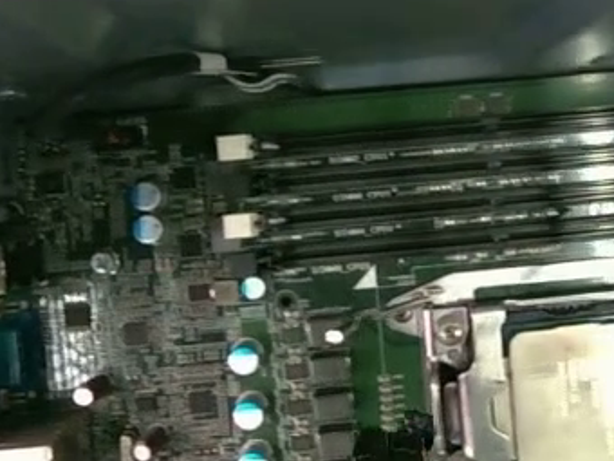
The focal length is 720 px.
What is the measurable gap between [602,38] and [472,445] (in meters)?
0.114

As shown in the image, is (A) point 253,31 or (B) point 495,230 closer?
(A) point 253,31

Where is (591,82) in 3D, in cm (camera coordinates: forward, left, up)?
(19.8, -8.1, 4.2)

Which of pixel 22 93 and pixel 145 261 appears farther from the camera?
pixel 145 261

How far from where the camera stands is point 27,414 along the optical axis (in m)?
0.202

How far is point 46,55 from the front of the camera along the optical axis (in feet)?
0.436

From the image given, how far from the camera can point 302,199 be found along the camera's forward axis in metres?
0.202

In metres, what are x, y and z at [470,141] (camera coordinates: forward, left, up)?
(0.201, -0.047, 0.025)

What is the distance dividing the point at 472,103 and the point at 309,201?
0.054 meters

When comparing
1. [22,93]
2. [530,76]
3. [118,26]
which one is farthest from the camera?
[530,76]

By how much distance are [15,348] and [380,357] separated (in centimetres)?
10.1

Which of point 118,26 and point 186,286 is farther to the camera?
point 186,286

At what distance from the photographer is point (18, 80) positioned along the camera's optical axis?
14.7cm

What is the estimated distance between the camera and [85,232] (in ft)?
0.679

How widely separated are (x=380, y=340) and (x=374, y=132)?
0.059 meters

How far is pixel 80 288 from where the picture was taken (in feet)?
0.683

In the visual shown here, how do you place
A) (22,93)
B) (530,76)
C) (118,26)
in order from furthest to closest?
(530,76) > (22,93) > (118,26)

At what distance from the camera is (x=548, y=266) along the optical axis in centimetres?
20.1

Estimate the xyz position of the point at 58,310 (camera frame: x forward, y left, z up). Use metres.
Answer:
(0.209, 0.070, -0.022)

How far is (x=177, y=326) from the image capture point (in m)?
0.208

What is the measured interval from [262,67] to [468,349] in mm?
96

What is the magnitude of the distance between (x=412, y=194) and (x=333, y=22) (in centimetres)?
7.9

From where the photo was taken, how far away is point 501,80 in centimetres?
19.6
